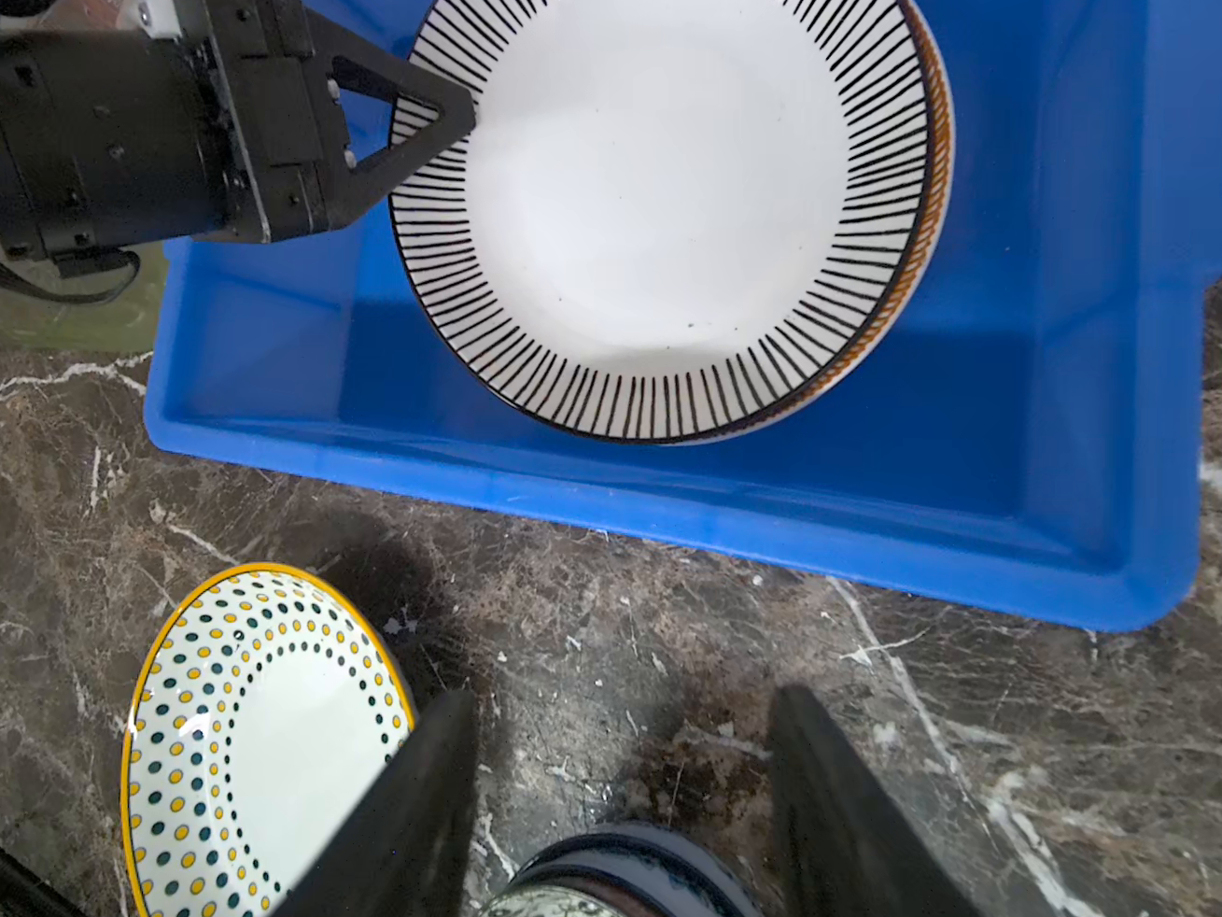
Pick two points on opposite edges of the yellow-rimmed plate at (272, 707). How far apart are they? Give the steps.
Real size ≈ 18.3 cm
Opposite edges: (133, 886), (344, 601)
Size in pixels = √((344 − 133)² + (886 − 601)²) = 355 px
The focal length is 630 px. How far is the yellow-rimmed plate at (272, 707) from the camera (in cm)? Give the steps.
Distance from the camera = focal length × real size / size in pixels = 630 × 18.3 / 355 = 32.5 cm
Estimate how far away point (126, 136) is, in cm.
17.2
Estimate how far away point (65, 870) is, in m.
0.400
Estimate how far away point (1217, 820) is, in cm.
20.1
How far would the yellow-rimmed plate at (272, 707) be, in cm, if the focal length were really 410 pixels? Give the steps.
Distance from the camera = focal length × real size / size in pixels = 410 × 18.3 / 355 = 21.1 cm
